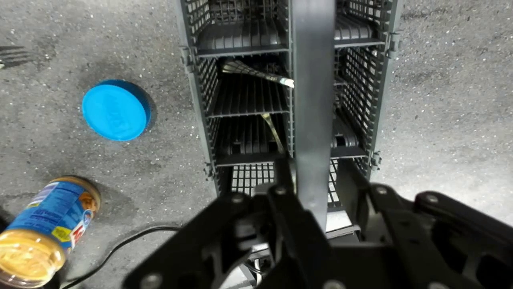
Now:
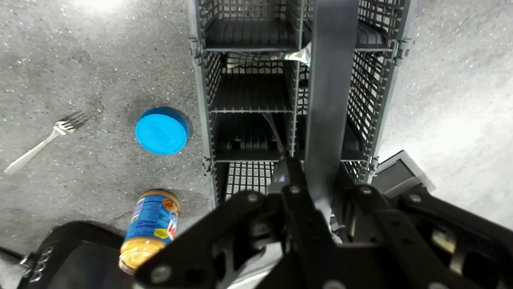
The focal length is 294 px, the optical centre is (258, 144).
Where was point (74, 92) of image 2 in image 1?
[23, 21]
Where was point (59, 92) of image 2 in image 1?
[4, 13]
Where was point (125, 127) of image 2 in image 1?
[72, 89]
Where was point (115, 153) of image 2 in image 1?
[44, 116]
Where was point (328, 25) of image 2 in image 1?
moved
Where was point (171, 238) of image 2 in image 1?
[73, 244]
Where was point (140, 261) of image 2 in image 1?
[18, 262]
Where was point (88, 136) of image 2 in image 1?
[17, 82]
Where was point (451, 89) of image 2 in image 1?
[428, 178]
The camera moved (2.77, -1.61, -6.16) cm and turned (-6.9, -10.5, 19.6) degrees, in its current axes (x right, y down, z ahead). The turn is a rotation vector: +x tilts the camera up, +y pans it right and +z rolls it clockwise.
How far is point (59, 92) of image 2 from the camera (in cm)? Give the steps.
Match in image 1: (4, 13)
Lens distortion: small
Without the rotation = (4, 13) rotated by (6.9, 10.5, -19.6) degrees = (47, 68)
Shift in y = 68 − 92 = -24 px
Pixels from centre = 68 − 144 = -76 px
Depth = (focal length × move down − pixels from centre × move ahead) / shift = (294 × (-1.61) − (-76) × (-6.16)) / (-24) = (-473.34 − 468.16) / (-24) = -941.5 / (-24) = 39.2 cm
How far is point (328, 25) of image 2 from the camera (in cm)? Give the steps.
Match in image 1: it moved, so can't triangulate
Estimated depth ≈ 11.6 cm
